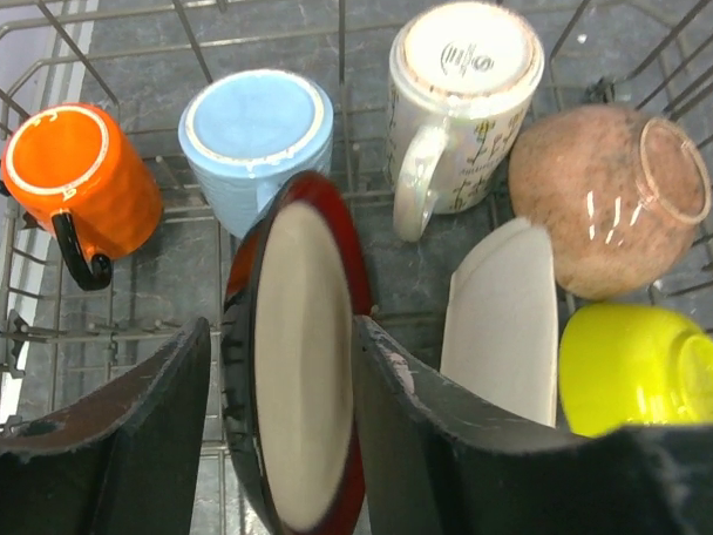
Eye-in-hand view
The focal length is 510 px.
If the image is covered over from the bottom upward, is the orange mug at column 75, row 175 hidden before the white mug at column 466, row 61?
Yes.
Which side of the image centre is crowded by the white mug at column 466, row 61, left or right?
Right.
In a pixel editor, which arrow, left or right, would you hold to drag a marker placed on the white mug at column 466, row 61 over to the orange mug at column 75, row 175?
Left.
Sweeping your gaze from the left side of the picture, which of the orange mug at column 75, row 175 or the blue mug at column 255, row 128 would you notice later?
The blue mug.
